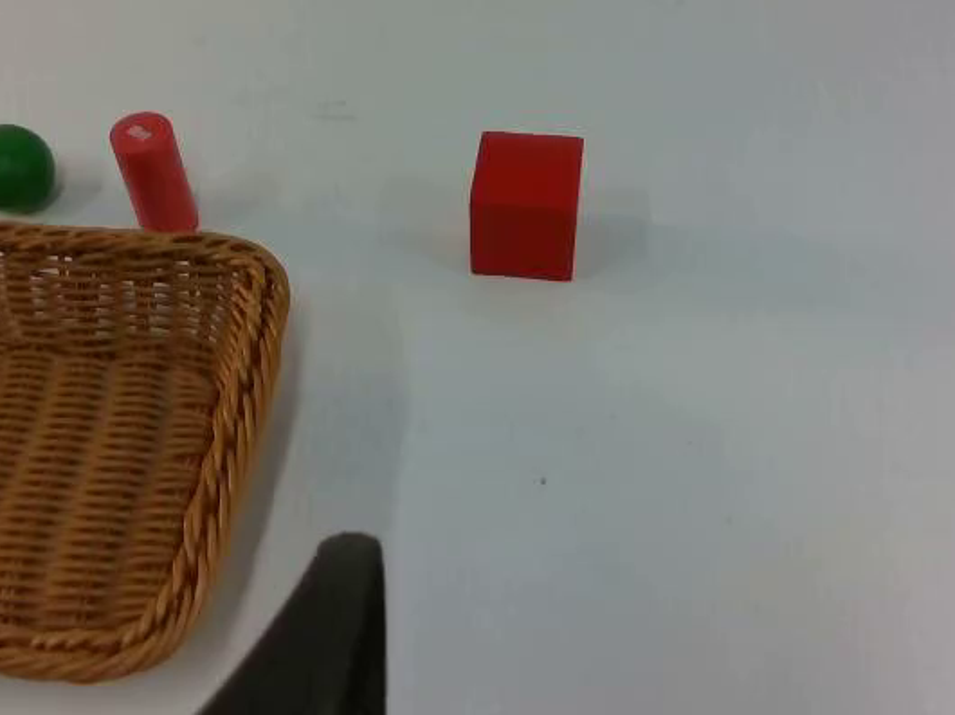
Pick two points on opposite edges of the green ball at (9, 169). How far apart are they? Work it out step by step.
Real size ≈ 4.1 cm
Edge pixels: (9, 125), (9, 209)
Size in the image = 209 − 125 = 84 px
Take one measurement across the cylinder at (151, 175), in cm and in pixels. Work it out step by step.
Real size ≈ 2.8 cm
Edge pixels: (124, 183), (183, 166)
Size in the image = √((183 − 124)² + (183 − 166)²) = 61 px
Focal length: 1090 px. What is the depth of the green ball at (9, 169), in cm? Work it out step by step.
Distance from the camera = focal length × real size / size in the image = 1090 × 4.1 / 84 = 53.2 cm
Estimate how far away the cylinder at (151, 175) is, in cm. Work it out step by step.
Distance from the camera = focal length × real size / size in the image = 1090 × 2.8 / 61 = 50.0 cm
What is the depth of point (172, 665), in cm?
40.2
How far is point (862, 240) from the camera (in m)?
0.524
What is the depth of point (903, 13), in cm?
64.1
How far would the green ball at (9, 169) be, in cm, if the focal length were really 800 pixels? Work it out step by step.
Distance from the camera = focal length × real size / size in the image = 800 × 4.1 / 84 = 39.0 cm
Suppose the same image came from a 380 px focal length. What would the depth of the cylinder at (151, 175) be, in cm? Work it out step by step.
Distance from the camera = focal length × real size / size in the image = 380 × 2.8 / 61 = 17.4 cm
